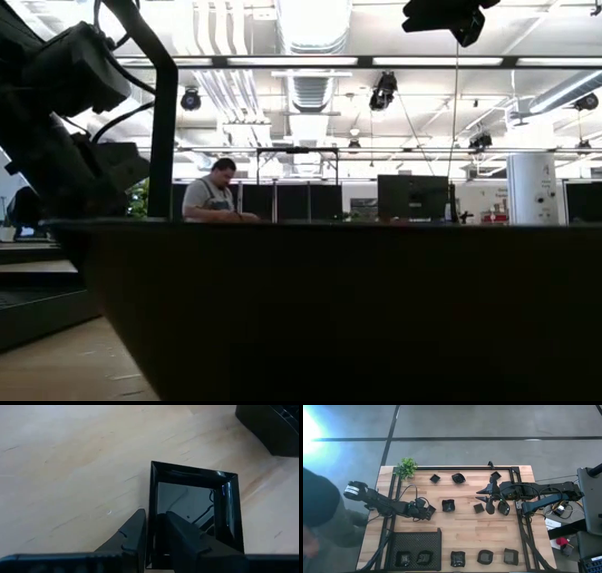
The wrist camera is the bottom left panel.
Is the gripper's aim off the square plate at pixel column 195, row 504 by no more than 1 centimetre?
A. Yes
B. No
B

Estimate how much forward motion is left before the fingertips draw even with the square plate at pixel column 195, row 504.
7 millimetres.

